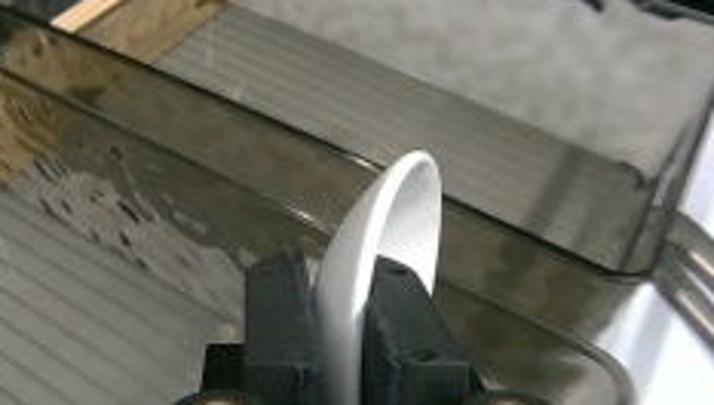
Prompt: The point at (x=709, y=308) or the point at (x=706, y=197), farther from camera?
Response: point at (x=706, y=197)

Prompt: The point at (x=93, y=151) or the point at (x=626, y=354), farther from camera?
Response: point at (x=626, y=354)

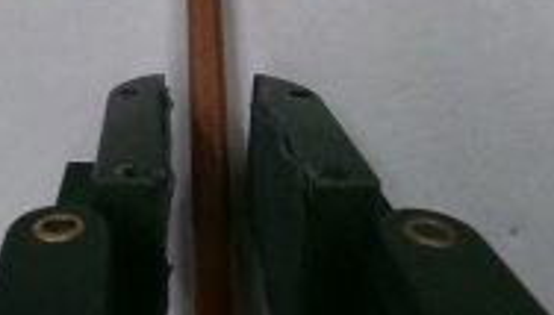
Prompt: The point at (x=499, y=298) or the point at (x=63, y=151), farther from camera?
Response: point at (x=63, y=151)

